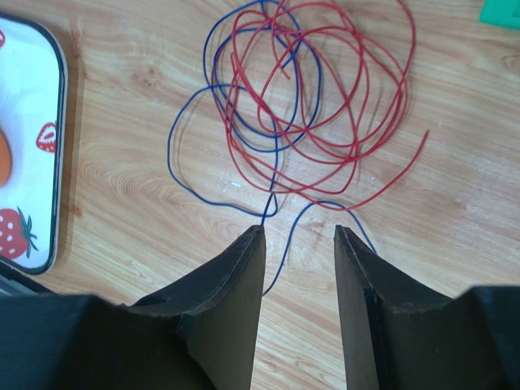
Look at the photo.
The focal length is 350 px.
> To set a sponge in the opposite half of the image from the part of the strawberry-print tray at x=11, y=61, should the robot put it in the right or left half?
Right
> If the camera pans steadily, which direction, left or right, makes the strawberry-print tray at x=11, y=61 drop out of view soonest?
Right
